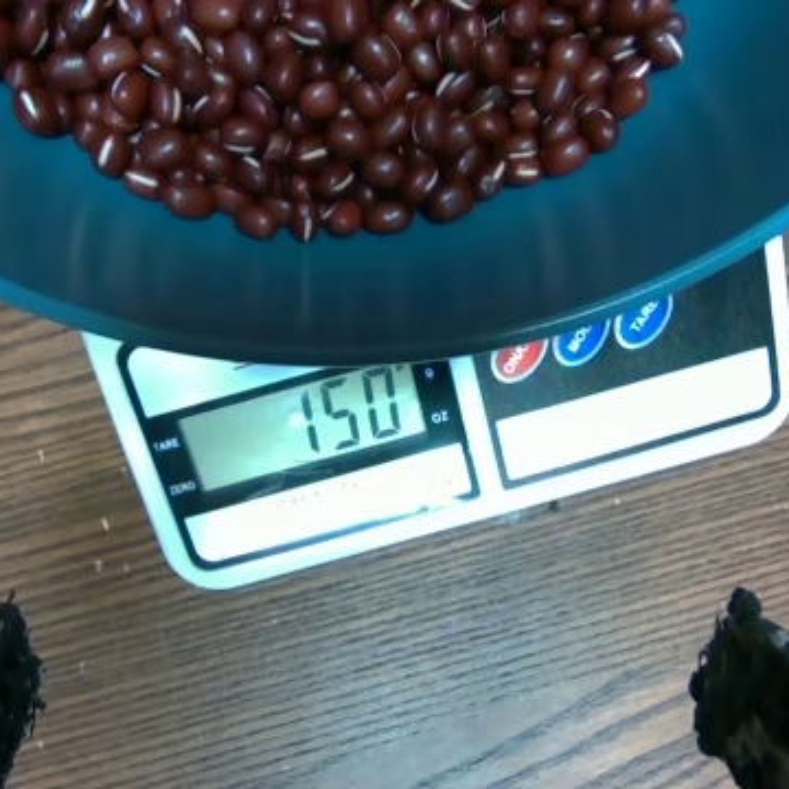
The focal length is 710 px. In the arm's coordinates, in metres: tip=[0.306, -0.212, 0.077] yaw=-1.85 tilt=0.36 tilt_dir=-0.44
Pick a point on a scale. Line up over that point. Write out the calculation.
Scale: pixel (305, 463)
Going straight down, the gripper lands at: (362, 512)
Offset right in the picture ~ -0.013 m
Offset up in the picture ~ 0.012 m
Picture right, in the arm's axes = (cos(yaw), sin(yaw)) = (cos(-1.85), sin(-1.85)) = (-0.276, -0.961)
Picture up, in the arm's axes = (-sin(yaw), cos(yaw)) = (0.961, -0.276)
Move = offset right * picture right + offset up * picture up = -0.013 * (-0.276, -0.961) + 0.012 * (0.961, -0.276) = (0.015, 0.009) m
Target = tip + move = (0.306, -0.212) + (0.015, 0.009) = (0.321, -0.203) m
Length of the move = sqrt(0.015**2 + 0.009**2) = 0.017 m
Lined up before moving (within 0.02 m)? 0.017 < 0.02, so yes
